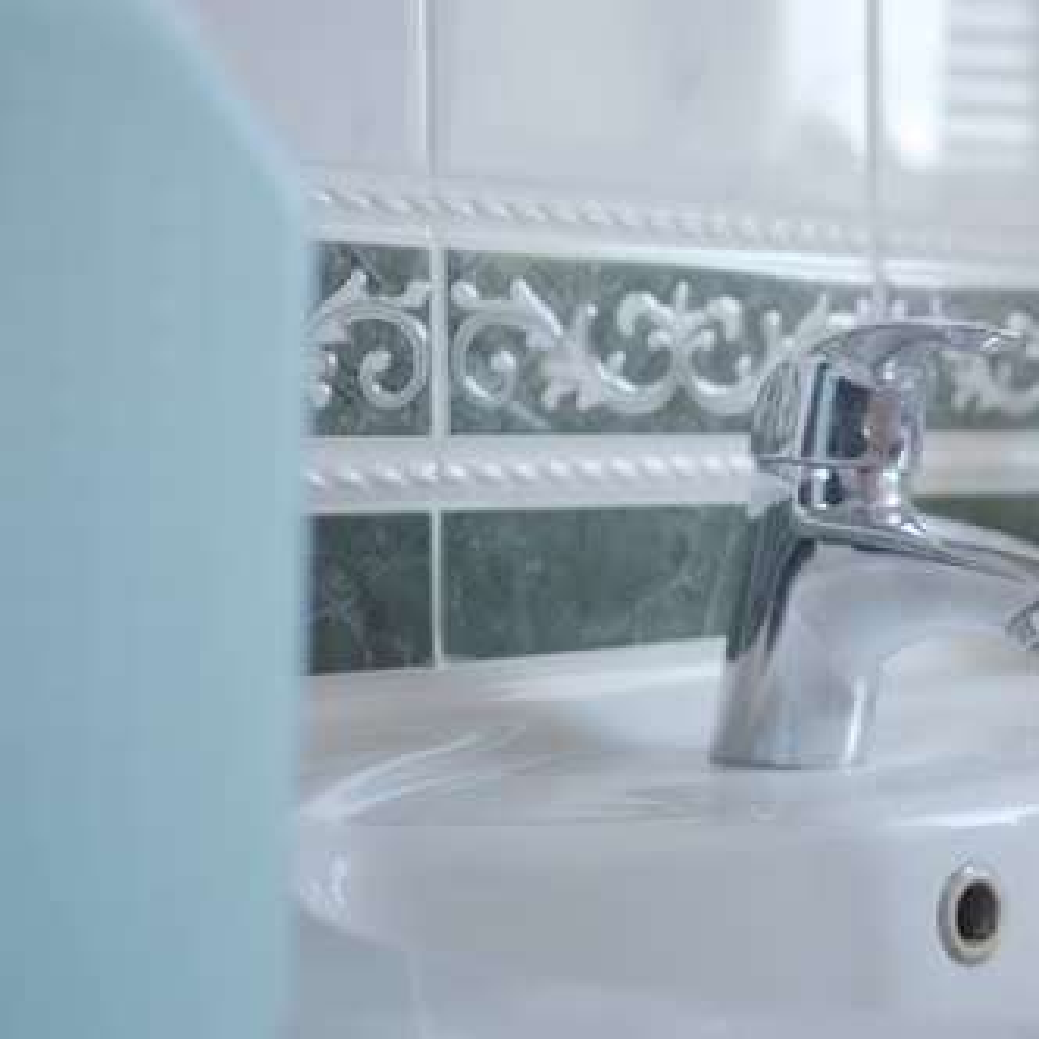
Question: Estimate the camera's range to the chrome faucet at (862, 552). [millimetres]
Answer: Around 966mm.

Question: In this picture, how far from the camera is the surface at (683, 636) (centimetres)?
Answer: The depth is 109.3cm.

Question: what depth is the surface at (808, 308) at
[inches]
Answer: I'd say 44.2in.

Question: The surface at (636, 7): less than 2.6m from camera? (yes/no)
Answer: Yes

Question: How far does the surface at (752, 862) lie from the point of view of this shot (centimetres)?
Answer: That's 90.5cm.

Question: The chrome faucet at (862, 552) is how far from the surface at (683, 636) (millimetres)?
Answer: Around 149mm, point to point.

